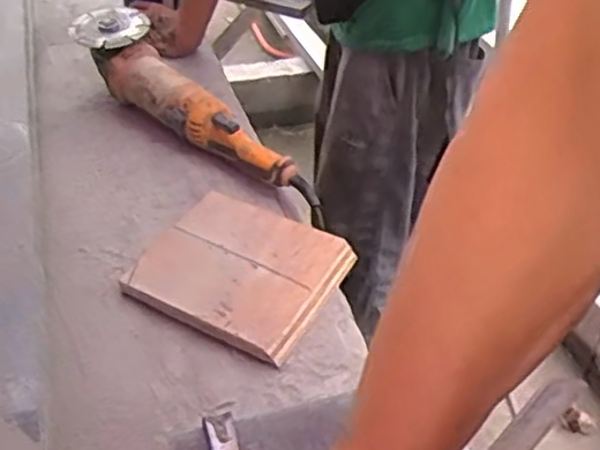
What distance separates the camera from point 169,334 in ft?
2.171

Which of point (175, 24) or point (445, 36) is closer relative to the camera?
point (445, 36)

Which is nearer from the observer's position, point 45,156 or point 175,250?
point 175,250

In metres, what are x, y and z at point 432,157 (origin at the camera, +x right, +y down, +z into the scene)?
(0.215, -0.110, 1.191)

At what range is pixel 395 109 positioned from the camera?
1.094 meters

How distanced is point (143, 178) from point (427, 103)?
467 millimetres

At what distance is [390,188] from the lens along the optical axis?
1199mm

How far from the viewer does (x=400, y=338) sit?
11.71 inches

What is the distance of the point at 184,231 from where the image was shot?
751 mm

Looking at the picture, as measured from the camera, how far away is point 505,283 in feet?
0.918

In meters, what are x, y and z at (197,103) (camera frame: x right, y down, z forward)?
(-0.125, -0.149, 0.878)

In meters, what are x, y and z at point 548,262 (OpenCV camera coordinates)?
(0.094, 0.014, 0.278)

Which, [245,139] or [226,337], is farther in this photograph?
[245,139]

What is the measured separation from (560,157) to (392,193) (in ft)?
3.081

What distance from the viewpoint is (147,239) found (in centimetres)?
77.8

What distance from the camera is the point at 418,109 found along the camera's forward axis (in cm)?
110.6

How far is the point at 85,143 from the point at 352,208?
47.7cm

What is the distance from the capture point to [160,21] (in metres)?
1.150

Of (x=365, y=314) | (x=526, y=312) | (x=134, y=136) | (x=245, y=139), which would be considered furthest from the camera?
(x=365, y=314)

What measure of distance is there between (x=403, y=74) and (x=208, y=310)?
543mm

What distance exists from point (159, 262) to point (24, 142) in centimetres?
23.3

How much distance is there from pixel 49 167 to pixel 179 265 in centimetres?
24.9

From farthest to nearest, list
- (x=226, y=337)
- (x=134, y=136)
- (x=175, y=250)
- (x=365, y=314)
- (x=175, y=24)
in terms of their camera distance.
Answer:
(x=365, y=314), (x=175, y=24), (x=134, y=136), (x=175, y=250), (x=226, y=337)
